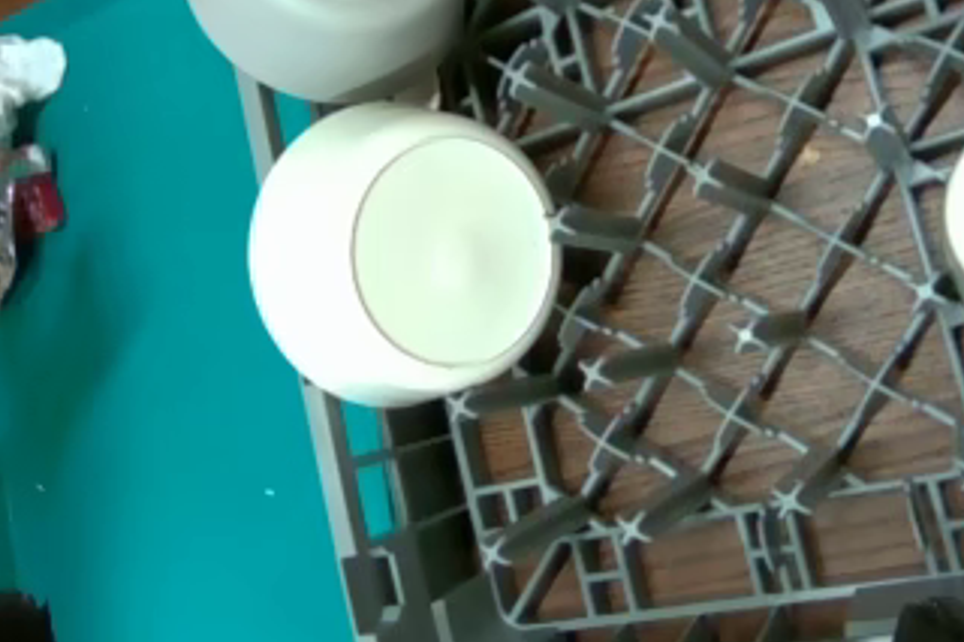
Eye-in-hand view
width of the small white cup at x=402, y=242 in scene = 10.9 cm
